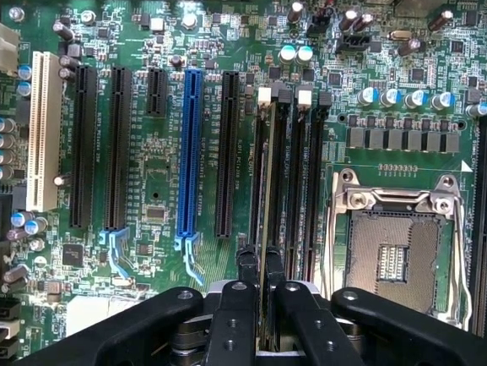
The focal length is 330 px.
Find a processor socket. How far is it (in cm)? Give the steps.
Position in the image: (393, 257)
Edge pixels: (327, 227), (464, 252)
Size in pixels = √((464 - 327)² + (252 - 227)²) = 139 px
Physical size ≈ 7.8 cm
Depth = focal length × physical size / size in pixels = 330 × 7.8 / 139 = 18.5 cm
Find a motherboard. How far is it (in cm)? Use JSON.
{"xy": [157, 205], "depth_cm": 19.0}
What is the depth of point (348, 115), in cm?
18.6
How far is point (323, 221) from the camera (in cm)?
18.6
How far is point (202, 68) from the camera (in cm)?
18.8
